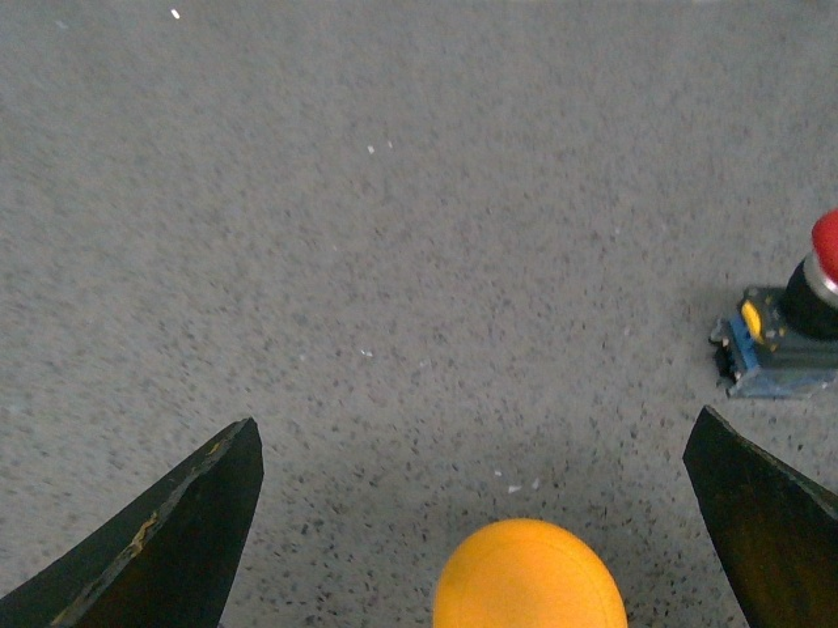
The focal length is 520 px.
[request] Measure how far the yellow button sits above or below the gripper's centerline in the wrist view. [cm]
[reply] Roughly 2.6 centimeters down.
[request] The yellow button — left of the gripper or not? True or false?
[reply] False
